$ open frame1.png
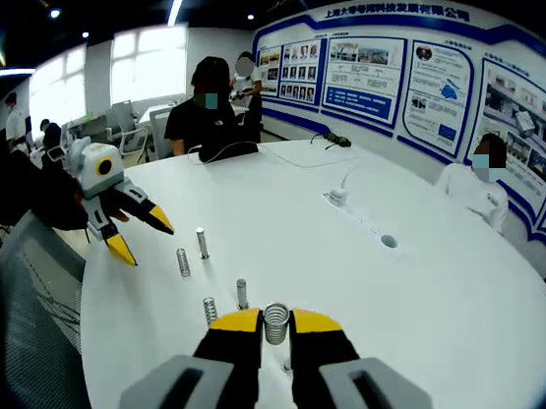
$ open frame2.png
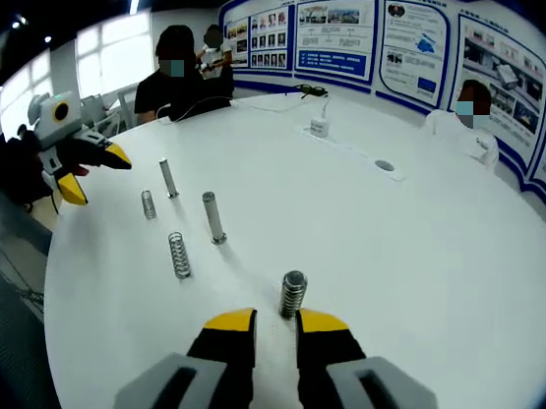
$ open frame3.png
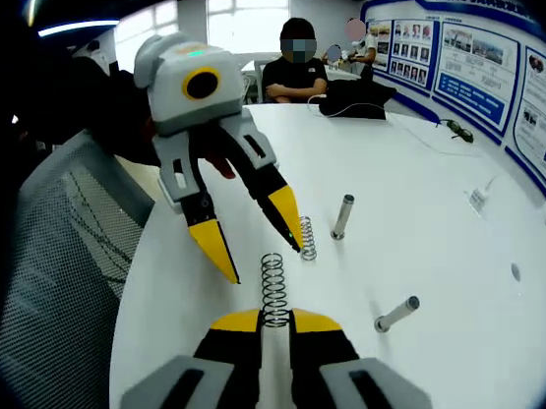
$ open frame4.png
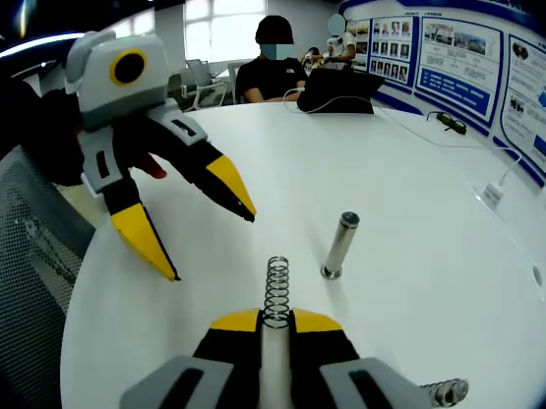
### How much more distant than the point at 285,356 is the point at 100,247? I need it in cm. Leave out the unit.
6.0

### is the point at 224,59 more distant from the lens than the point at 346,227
yes

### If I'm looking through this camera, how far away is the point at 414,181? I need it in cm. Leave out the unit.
24.9

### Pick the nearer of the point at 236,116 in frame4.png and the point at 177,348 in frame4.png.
point at 177,348 in frame4.png

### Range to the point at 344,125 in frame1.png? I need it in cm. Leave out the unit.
242.9

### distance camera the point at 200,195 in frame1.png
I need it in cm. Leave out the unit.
49.6

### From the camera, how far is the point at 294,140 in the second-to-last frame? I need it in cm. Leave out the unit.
41.7

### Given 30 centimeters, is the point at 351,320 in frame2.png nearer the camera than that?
yes

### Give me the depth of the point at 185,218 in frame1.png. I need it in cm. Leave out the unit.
41.2

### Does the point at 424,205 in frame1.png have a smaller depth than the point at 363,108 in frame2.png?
yes

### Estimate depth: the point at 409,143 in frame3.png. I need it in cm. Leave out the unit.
44.7

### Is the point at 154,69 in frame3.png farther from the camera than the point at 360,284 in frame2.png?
no

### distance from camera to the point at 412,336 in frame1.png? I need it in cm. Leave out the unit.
20.5

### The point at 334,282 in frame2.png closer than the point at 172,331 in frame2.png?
no

